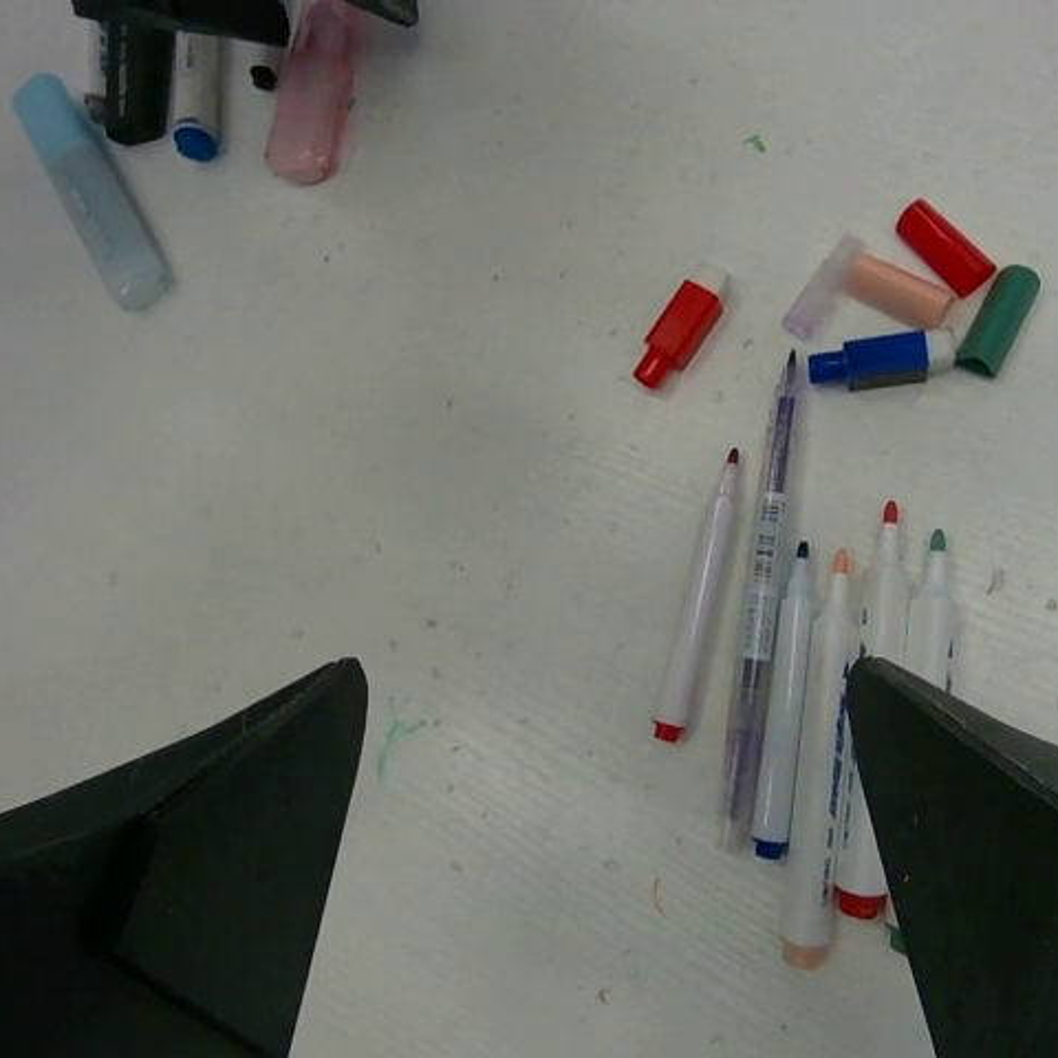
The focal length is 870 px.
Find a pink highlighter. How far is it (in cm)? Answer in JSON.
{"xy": [318, 71], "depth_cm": 32.5}
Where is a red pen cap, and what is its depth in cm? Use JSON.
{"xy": [926, 230], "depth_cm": 25.2}
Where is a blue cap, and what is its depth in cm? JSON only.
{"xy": [195, 142], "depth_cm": 33.6}
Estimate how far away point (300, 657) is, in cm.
29.3
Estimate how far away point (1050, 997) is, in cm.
8.1
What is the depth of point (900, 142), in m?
0.267
